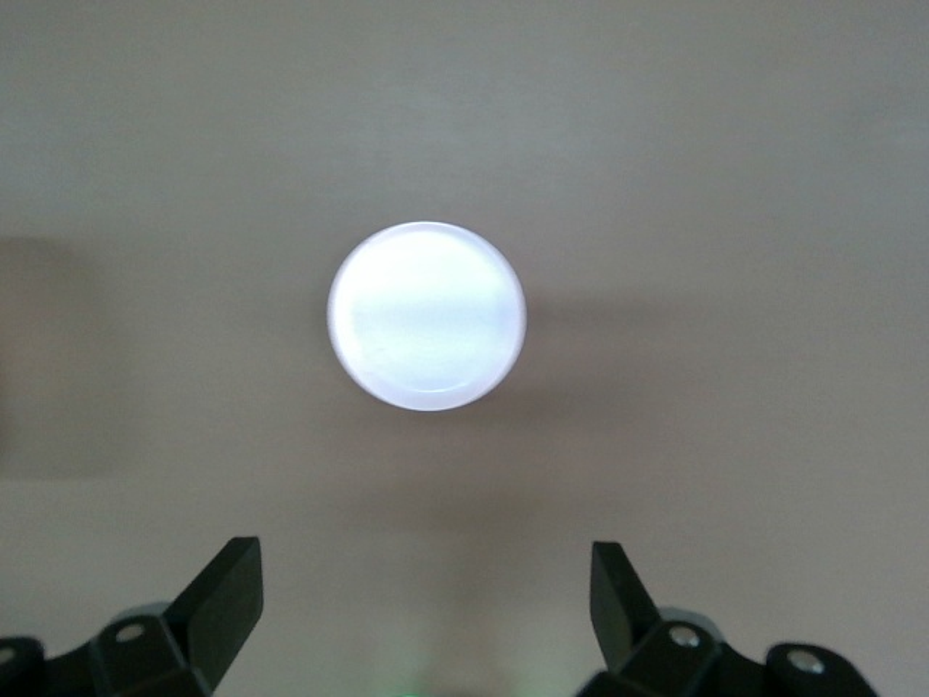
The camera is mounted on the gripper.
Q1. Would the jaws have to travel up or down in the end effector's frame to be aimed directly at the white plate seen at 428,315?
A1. Up.

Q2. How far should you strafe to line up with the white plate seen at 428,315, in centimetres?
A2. 2.4 centimetres left.

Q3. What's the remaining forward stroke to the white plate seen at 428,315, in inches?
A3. About 15.8 inches.

